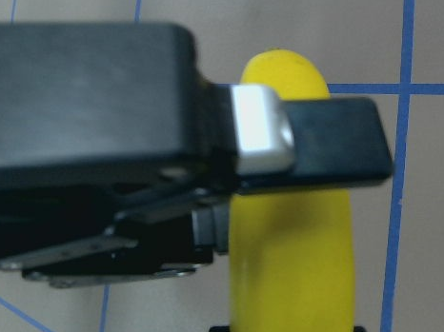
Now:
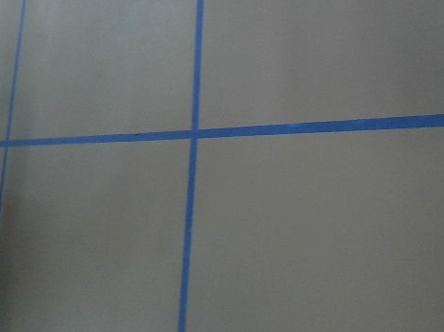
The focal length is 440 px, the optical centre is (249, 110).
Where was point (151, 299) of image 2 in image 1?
hidden
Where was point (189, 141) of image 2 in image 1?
[397, 96]
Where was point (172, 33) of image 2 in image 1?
out of view
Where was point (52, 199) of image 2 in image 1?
hidden
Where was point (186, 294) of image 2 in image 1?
[389, 277]
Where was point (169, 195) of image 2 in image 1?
hidden
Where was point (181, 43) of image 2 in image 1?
out of view
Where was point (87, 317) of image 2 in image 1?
hidden
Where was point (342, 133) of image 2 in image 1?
out of view
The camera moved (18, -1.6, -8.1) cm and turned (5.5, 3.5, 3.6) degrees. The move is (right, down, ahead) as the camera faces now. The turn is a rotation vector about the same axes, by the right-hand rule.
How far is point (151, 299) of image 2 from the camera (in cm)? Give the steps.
Match in image 1: hidden, so can't triangulate
Depth ≈ 49.3 cm
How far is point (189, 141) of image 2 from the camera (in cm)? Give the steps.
Match in image 1: (397, 96)
Lens distortion: small
Corrected for the turn = (397, 96) rotated by (-5.5, -3.5, -3.6) degrees = (368, 130)
Shift in x = 368 - 189 = 179 px
Pixels from centre = 368 - 249 = 119 px
Depth = (focal length · move right - pixels from centre · move ahead) / shift = (440 · 18 - 119 · (-8.1)) / 179 = (7920 - (-963.9)) / 179 = 8883.9 / 179 = 49.6 cm
